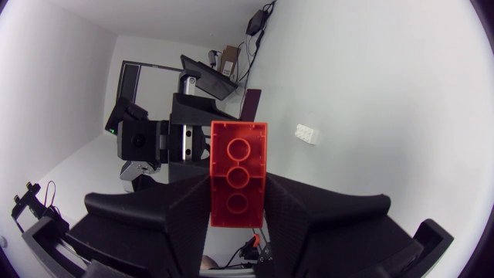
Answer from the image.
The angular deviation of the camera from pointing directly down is 72°.
